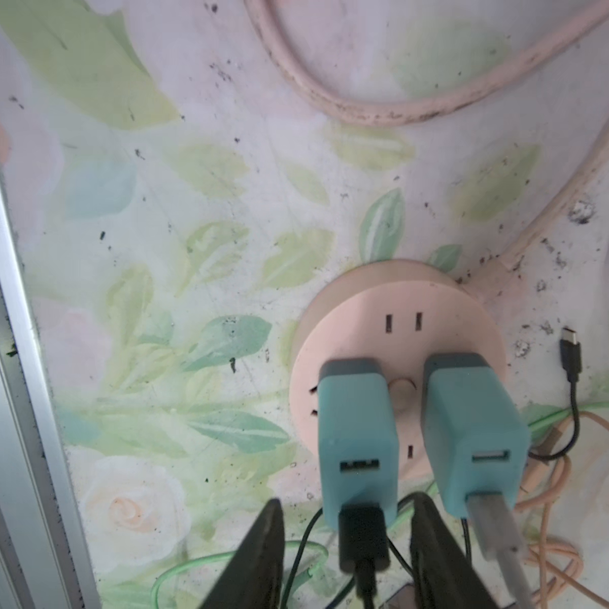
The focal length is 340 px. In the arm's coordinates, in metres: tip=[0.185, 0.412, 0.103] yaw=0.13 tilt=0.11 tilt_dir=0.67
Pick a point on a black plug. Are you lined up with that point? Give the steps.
Black plug: pixel (363, 532)
Spot straight below the gripper: (339, 473)
Offset right in the picture ≈ 0.006 m
Offset up in the picture ≈ -0.014 m
Picture right, in the arm's axes = (cos(yaw), sin(yaw)) = (cos(0.13), sin(0.13)) = (0.992, 0.130)
Picture up, in the arm's axes = (-sin(yaw), cos(yaw)) = (-0.130, 0.992)
Move = offset right * picture right + offset up * picture up = 0.006 * (0.992, 0.130) + (-0.014) * (-0.130, 0.992) = (0.008, -0.013) m
Target = tip + move = (0.185, 0.412) + (0.008, -0.013) = (0.193, 0.399) m
Length of the move = sqrt(0.008^2 + (-0.013)^2) = 0.015 m
Lined up (within 0.02 m)? 0.015 < 0.02, so yes
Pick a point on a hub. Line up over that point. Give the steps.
Hub: pixel (397, 301)
Spot straight below the gripper: (339, 473)
Offset right in the picture ≈ 0.027 m
Offset up in the picture ≈ 0.037 m
Picture right, in the arm's axes = (cos(yaw), sin(yaw)) = (cos(0.13), sin(0.13)) = (0.992, 0.130)
Picture up, in the arm's axes = (-sin(yaw), cos(yaw)) = (-0.130, 0.992)
Move = offset right * picture right + offset up * picture up = 0.027 * (0.992, 0.130) + 0.037 * (-0.130, 0.992) = (0.022, 0.040) m
Target = tip + move = (0.185, 0.412) + (0.022, 0.040) = (0.207, 0.452) m
Length of the move = sqrt(0.022^2 + 0.040^2) = 0.046 m
Lined up before the move (within 0.02 m)? 0.046 >= 0.02, so no
